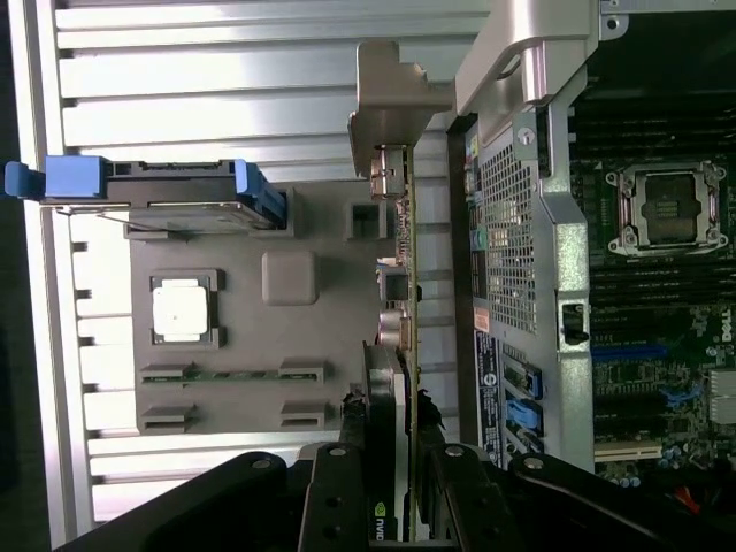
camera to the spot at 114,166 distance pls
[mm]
223
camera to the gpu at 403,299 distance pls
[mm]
146
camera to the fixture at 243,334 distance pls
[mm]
378
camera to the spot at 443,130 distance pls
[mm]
383
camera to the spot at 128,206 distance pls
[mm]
226
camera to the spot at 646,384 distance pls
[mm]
376
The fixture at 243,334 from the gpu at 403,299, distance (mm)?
262
